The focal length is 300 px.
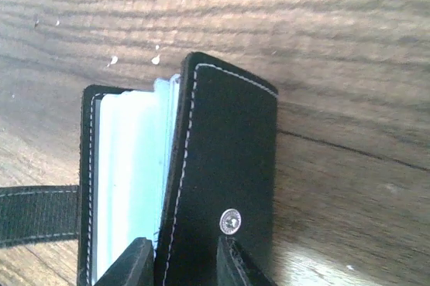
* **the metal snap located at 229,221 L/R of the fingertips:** right
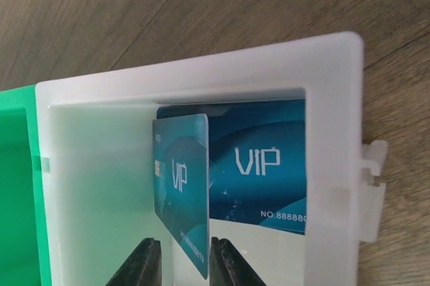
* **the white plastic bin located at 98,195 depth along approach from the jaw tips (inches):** 2.0
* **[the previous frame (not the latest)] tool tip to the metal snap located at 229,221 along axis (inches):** 0.5
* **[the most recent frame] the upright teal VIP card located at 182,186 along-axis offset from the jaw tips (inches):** 1.4
